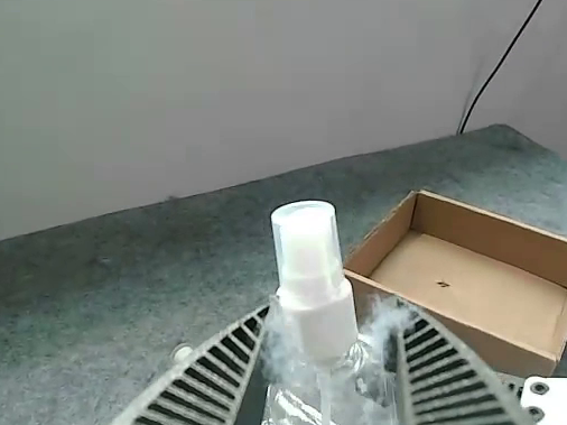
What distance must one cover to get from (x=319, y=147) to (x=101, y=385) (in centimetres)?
35.8

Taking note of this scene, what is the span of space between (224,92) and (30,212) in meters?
0.204

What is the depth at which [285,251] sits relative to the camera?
0.417ft

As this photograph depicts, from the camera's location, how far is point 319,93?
556 millimetres

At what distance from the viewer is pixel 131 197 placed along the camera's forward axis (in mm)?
492

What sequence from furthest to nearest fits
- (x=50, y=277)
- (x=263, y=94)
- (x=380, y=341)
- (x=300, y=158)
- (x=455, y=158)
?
1. (x=455, y=158)
2. (x=300, y=158)
3. (x=263, y=94)
4. (x=50, y=277)
5. (x=380, y=341)

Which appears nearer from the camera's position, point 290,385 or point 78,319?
point 290,385

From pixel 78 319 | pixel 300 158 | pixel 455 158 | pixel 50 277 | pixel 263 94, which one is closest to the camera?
pixel 78 319

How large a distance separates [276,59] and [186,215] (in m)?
0.178

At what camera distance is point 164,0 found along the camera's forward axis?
43.2 centimetres

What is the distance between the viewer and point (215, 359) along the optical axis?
0.353 feet

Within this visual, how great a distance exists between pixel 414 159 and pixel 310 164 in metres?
0.143

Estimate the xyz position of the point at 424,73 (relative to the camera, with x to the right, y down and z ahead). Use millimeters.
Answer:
(172, -170, 620)

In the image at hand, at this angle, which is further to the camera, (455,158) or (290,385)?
(455,158)

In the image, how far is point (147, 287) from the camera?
1.343 feet

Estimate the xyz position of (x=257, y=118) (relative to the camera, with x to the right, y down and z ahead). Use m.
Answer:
(-0.027, -0.097, 0.529)

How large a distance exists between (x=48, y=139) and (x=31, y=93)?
3.9 centimetres

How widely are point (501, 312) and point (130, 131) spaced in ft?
1.160

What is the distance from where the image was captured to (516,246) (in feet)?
1.405

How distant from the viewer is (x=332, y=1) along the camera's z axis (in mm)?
514

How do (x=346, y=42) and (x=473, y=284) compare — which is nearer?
(x=473, y=284)

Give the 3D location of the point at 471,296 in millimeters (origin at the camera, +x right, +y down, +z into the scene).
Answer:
(156, 70, 413)

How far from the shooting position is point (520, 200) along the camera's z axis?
56.3 centimetres
